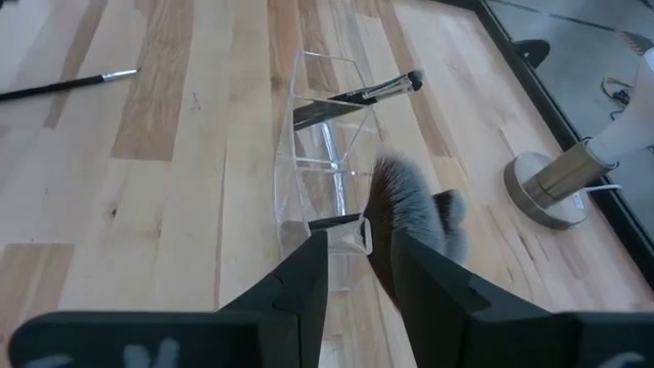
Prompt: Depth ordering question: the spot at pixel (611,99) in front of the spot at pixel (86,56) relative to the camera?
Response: no

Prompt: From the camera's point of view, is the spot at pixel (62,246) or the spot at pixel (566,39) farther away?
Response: spot at pixel (566,39)

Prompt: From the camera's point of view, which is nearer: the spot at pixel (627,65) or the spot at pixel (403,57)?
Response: spot at pixel (403,57)

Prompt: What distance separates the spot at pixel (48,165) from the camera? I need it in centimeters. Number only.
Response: 24.8

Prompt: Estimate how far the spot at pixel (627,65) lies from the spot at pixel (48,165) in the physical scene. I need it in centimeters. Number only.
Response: 417.5

